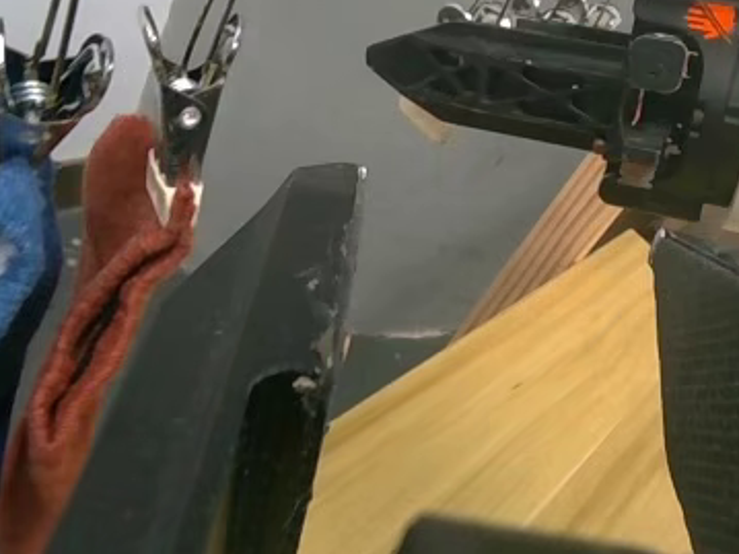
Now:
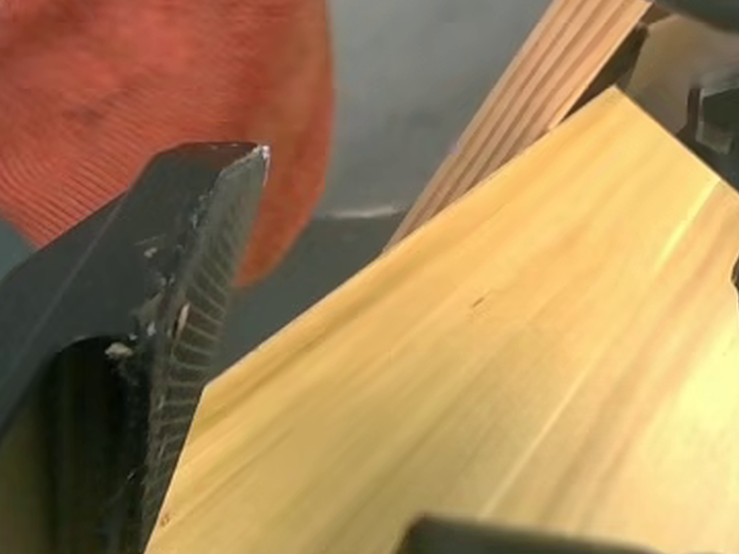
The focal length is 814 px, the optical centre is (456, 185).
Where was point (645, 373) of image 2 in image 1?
[644, 451]
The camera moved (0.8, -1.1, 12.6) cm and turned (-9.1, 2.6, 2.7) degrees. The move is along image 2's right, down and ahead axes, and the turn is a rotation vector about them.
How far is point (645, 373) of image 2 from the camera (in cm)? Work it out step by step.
Match in image 1: (644, 451)
Lens distortion: small
Without the rotation = (644, 451) rotated by (9.1, -2.6, -2.7) degrees = (608, 304)
Parallax in y = 304 - 373 = -69 px
Pixels from centre = 304 - 185 = 119 px
Depth = (focal length * move down - pixels from centre * move ahead) / parallax = (814 * (-1.1) - 119 * 12.6) / (-69) = (-895.4 - 1499.4) / (-69) = -2394.8 / (-69) = 34.7 cm
